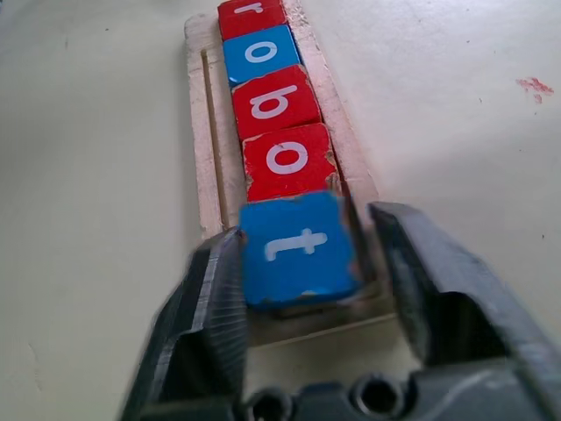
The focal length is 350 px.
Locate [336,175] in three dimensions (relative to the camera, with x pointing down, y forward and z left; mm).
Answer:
(-11, 113, -20)

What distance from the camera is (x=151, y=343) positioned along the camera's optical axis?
67 millimetres

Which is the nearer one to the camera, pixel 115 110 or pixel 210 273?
pixel 210 273

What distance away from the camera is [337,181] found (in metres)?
0.11

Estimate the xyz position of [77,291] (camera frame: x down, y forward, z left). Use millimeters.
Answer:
(28, 118, 68)

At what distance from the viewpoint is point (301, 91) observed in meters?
0.13

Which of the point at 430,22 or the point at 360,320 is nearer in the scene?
the point at 360,320

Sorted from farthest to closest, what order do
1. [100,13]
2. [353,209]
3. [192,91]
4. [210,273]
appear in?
[100,13], [192,91], [353,209], [210,273]

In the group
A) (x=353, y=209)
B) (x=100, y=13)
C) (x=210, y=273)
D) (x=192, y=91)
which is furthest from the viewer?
(x=100, y=13)

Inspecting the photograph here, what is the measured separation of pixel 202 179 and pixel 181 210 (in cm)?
1.4

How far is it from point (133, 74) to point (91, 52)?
0.04m

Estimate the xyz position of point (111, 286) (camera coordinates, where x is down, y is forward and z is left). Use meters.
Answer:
(0.026, 0.117, 0.056)

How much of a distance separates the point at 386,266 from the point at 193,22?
0.15 m

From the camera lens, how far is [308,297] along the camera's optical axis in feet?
0.31

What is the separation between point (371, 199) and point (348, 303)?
0.04m

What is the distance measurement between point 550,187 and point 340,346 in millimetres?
91

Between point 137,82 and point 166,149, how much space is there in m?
0.05

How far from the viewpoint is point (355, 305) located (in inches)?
3.79

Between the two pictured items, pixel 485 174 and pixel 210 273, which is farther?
pixel 485 174

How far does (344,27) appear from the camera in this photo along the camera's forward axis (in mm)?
168

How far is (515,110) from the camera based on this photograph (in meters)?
0.13

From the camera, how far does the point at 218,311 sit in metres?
0.07

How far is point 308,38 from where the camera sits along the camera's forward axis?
0.15m
